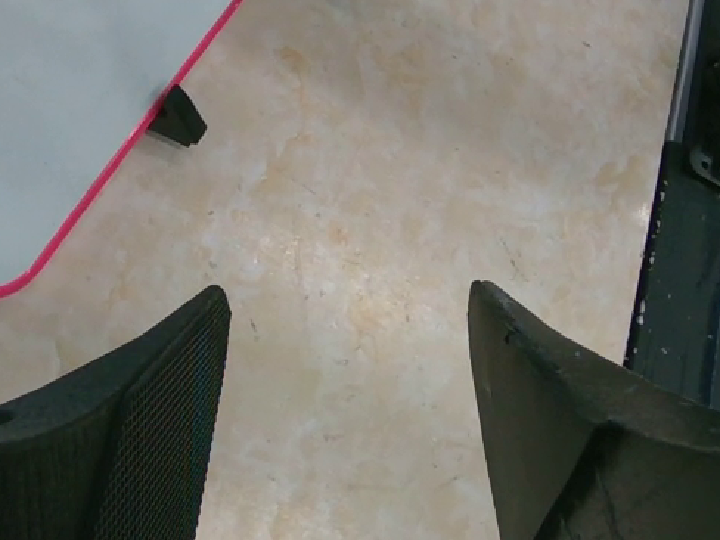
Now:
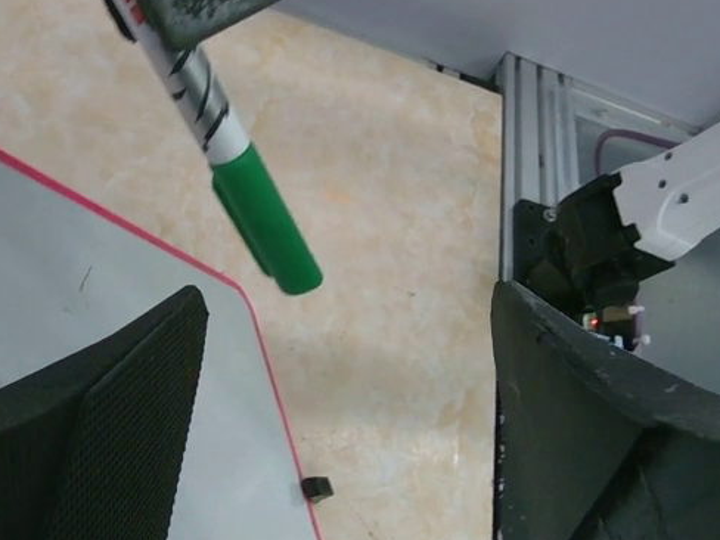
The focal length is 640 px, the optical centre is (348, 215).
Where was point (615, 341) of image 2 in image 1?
out of view
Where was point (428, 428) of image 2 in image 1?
[585, 181]
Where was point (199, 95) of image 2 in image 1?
moved
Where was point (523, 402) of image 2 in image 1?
on the gripper
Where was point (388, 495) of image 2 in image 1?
[536, 230]
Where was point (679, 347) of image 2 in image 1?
out of view
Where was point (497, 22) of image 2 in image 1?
out of view
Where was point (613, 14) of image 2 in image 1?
out of view
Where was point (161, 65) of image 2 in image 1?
moved
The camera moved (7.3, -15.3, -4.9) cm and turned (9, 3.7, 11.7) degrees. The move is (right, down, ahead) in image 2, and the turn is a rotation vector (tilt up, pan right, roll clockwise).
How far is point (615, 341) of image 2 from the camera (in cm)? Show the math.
Match in image 1: out of view, so can't triangulate
Estimated depth ≈ 60.6 cm
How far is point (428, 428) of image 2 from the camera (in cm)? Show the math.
Match in image 1: (585, 181)
Lens distortion: small
With the camera's turn undone = (585, 181) rotated by (-9, -3.7, -11.7) degrees = (538, 238)
Parallax in y = 238 − 428 = -190 px
Pixels from centre = 238 − 215 = 23 px
Depth = (focal length × move down − pixels from centre × move ahead) ÷ parallax = (640 × (-15.3) − 23 × (-4.9)) ÷ (-190) = (-9792 − (-112.7)) ÷ (-190) = -9679.3 ÷ (-190) = 50.9 cm
